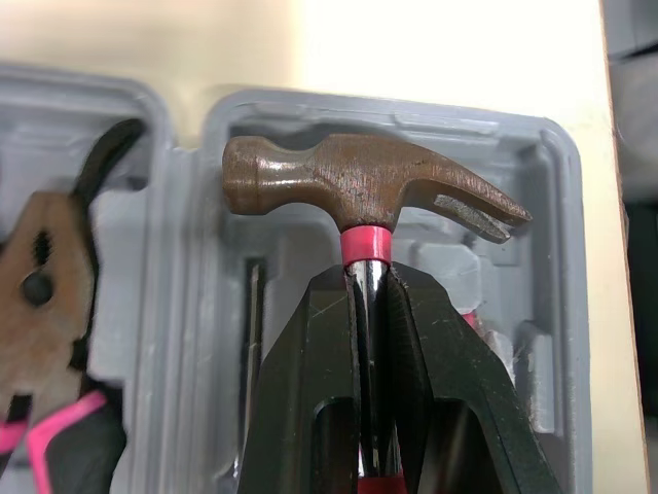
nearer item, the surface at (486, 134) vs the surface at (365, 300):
the surface at (365, 300)
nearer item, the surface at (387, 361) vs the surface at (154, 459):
the surface at (387, 361)
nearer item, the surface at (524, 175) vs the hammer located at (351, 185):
the hammer located at (351, 185)
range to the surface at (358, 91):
6.0 inches
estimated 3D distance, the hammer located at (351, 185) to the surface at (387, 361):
1.6 inches
